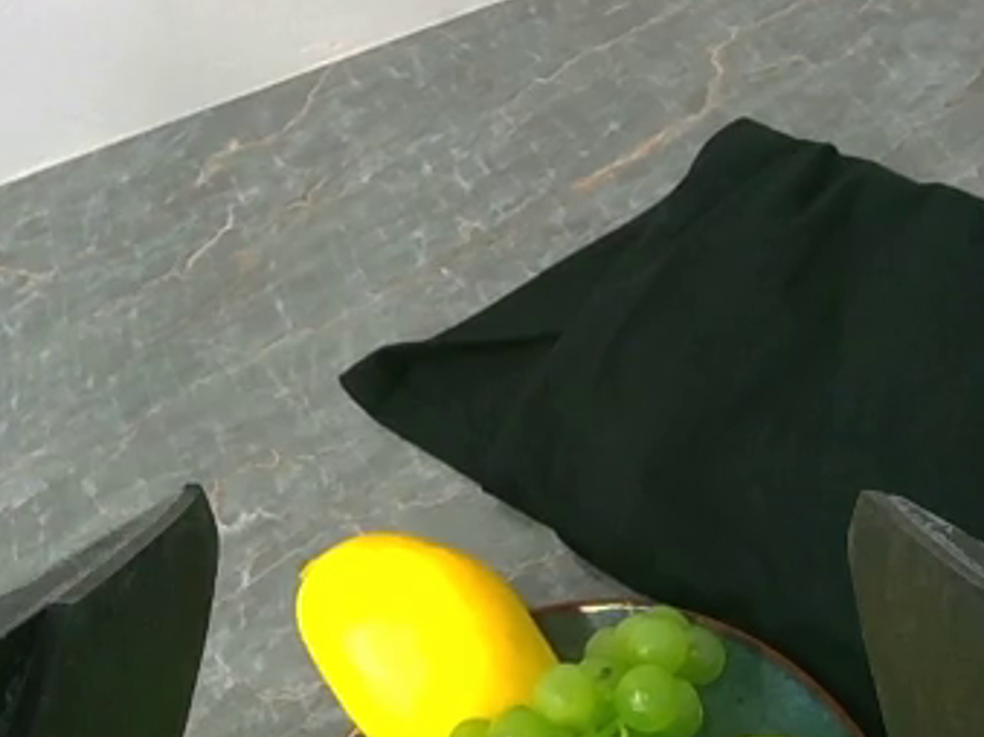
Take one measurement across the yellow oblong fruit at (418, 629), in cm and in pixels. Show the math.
True size ≈ 6.2 cm
Edges: (336, 696), (490, 572)
Size in the image = √((490 - 336)² + (696 - 572)²) = 198 px
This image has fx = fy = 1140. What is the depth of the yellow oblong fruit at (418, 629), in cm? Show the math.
Depth = focal length × true size / size in the image = 1140 × 6.2 / 198 = 35.7 cm
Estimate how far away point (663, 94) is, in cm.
56.7
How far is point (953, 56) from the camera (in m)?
0.520
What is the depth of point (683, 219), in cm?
47.7
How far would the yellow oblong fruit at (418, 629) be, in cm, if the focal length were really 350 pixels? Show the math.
Depth = focal length × true size / size in the image = 350 × 6.2 / 198 = 11.0 cm
